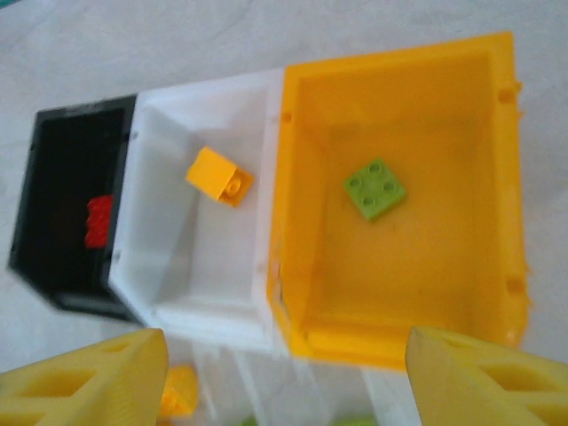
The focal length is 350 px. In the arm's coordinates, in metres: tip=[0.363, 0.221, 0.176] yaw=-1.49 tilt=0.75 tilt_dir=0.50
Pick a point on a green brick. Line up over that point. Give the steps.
Green brick: at (374, 188)
Where the gripper would land: (369, 310)
Error right in the picture ≈ 0.011 m
Error up in the picture ≈ 0.081 m
Picture right, in the arm's axes = (cos(yaw), sin(yaw)) = (cos(-1.49), sin(-1.49)) = (0.081, -0.997)
Picture up, in the arm's axes = (-sin(yaw), cos(yaw)) = (0.997, 0.081)
Move = error right × picture right + error up × picture up = 0.011 × (0.081, -0.997) + 0.081 × (0.997, 0.081) = (0.082, -0.004) m
Goal = tip + move = (0.363, 0.221) + (0.082, -0.004) = (0.445, 0.217) m
Distance to move = √(0.082² + (-0.004)²) = 0.082 m
Lined up to begin with (within 0.02 m)? 0.082 ≥ 0.02, so no
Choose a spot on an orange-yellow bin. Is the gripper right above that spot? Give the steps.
Orange-yellow bin: at (438, 262)
Where the gripper would land: (369, 310)
Error right in the picture ≈ 0.047 m
Error up in the picture ≈ 0.031 m
Picture right, in the arm's axes = (cos(yaw), sin(yaw)) = (cos(-1.49), sin(-1.49)) = (0.081, -0.997)
Picture up, in the arm's axes = (-sin(yaw), cos(yaw)) = (0.997, 0.081)
Move = error right × picture right + error up × picture up = 0.047 × (0.081, -0.997) + 0.031 × (0.997, 0.081) = (0.035, -0.044) m
Goal = tip + move = (0.363, 0.221) + (0.035, -0.044) = (0.398, 0.177) m
Distance to move = √(0.035² + (-0.044)²) = 0.056 m
Lined up (within 0.02 m)? 0.056 ≥ 0.02, so no
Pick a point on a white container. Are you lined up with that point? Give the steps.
White container: at (188, 266)
Where the gripper would land: (369, 310)
Error right in the picture ≈ -0.153 m
Error up in the picture ≈ 0.036 m
Picture right, in the arm's axes = (cos(yaw), sin(yaw)) = (cos(-1.49), sin(-1.49)) = (0.081, -0.997)
Picture up, in the arm's axes = (-sin(yaw), cos(yaw)) = (0.997, 0.081)
Move = error right × picture right + error up × picture up = -0.153 × (0.081, -0.997) + 0.036 × (0.997, 0.081) = (0.023, 0.155) m
Goal = tip + move = (0.363, 0.221) + (0.023, 0.155) = (0.386, 0.376) m
Distance to move = √(0.023² + 0.155²) = 0.157 m
Lined up (within 0.02 m)? 0.157 ≥ 0.02, so no
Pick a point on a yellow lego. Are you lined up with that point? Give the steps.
Yellow lego: at (214, 175)
Where the gripper would land: (369, 310)
Error right in the picture ≈ -0.109 m
Error up in the picture ≈ 0.104 m
Picture right, in the arm's axes = (cos(yaw), sin(yaw)) = (cos(-1.49), sin(-1.49)) = (0.081, -0.997)
Picture up, in the arm's axes = (-sin(yaw), cos(yaw)) = (0.997, 0.081)
Move = error right × picture right + error up × picture up = -0.109 × (0.081, -0.997) + 0.104 × (0.997, 0.081) = (0.095, 0.117) m
Goal = tip + move = (0.363, 0.221) + (0.095, 0.117) = (0.458, 0.338) m
Distance to move = √(0.095² + 0.117²) = 0.151 m
Lined up (within 0.02 m)? 0.151 ≥ 0.02, so no
